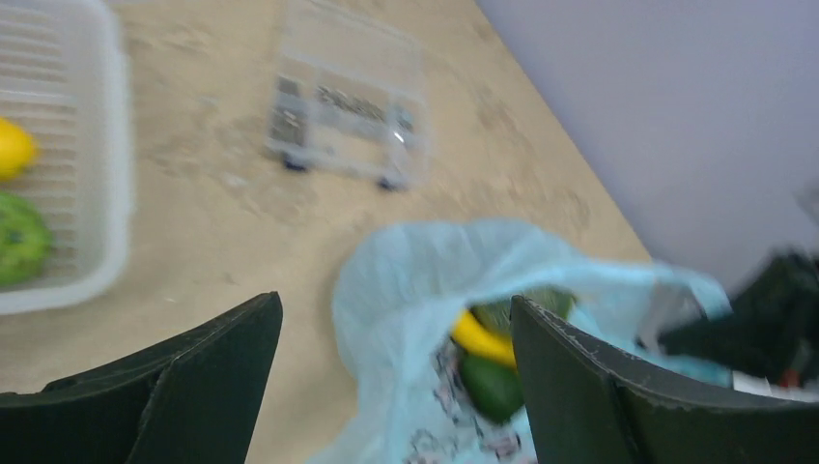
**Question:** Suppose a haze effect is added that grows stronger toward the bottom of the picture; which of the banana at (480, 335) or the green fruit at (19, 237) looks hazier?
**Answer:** The banana

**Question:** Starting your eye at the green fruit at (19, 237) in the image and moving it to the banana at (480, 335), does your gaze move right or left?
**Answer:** Right

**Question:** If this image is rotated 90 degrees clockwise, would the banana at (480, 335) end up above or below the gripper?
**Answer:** Below

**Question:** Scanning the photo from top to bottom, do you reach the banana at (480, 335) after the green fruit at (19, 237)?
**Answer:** Yes

